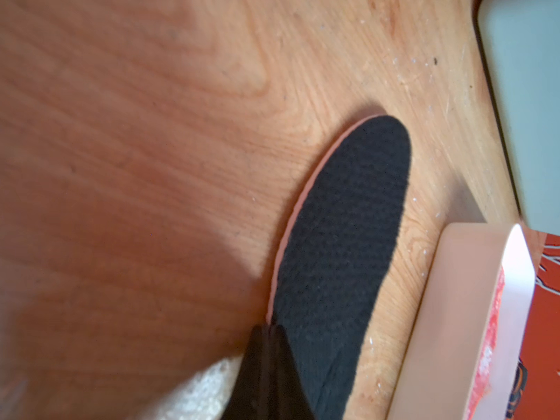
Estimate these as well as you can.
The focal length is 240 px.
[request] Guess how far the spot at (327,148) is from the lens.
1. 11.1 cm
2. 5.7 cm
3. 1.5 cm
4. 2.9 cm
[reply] 1
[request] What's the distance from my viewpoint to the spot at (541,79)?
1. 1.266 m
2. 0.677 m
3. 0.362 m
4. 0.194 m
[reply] 4
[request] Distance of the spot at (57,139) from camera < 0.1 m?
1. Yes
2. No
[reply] 1
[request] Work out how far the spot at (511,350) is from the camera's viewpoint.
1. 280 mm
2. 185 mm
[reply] 1
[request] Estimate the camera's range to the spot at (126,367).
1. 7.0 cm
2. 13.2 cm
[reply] 1
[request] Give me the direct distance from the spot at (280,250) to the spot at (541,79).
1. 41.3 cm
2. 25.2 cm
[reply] 2
